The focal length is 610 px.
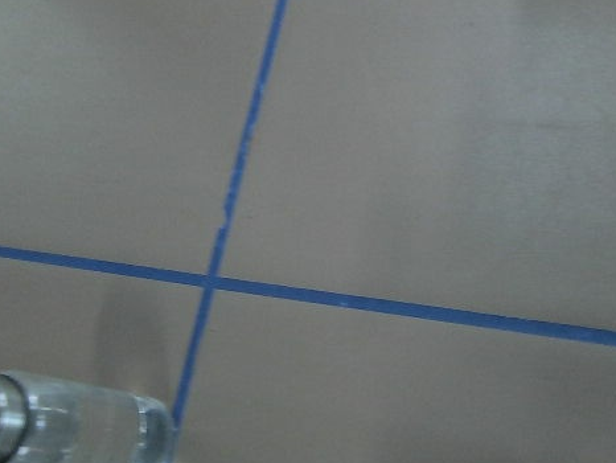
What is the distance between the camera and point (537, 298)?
413 millimetres

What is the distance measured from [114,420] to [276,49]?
33.4cm

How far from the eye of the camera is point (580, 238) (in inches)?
16.41

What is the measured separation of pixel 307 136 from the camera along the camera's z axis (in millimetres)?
511

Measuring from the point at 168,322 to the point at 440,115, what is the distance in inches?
10.66

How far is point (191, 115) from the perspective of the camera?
55.3 cm

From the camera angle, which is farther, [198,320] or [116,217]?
[116,217]

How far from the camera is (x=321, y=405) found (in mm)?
434

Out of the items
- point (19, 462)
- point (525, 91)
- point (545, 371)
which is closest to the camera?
point (19, 462)

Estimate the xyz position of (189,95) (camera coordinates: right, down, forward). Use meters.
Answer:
(-0.105, -0.121, 0.561)

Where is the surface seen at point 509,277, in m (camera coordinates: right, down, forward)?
(0.142, 0.032, 0.423)

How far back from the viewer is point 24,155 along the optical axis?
59.6 centimetres

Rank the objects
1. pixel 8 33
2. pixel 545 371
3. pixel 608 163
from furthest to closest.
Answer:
pixel 8 33
pixel 608 163
pixel 545 371

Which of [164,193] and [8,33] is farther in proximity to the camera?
[8,33]

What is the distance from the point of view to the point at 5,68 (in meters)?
0.641

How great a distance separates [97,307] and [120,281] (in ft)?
0.095

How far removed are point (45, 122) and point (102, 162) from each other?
8.4cm

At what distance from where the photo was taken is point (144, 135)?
0.562m

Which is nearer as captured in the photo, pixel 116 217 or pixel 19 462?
pixel 19 462

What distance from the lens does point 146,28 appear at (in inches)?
23.72

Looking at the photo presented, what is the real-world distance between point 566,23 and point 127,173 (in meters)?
0.386

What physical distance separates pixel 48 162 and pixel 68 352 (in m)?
0.184

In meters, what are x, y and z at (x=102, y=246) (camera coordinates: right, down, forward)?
(-0.175, 0.013, 0.536)
